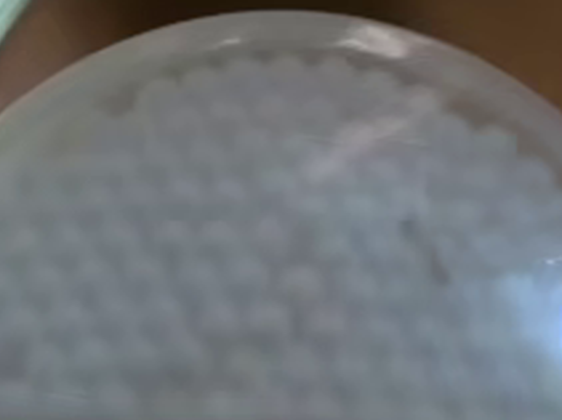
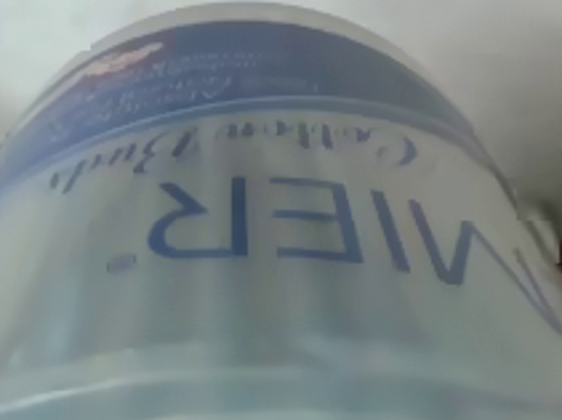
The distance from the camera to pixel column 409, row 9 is 36 cm.
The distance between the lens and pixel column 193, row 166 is 8 cm.
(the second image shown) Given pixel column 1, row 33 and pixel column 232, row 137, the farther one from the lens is pixel column 1, row 33.
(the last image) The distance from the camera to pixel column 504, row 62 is 37 cm.
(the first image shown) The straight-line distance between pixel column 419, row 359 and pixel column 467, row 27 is 15 cm.
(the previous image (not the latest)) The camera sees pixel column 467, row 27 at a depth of 21 cm.
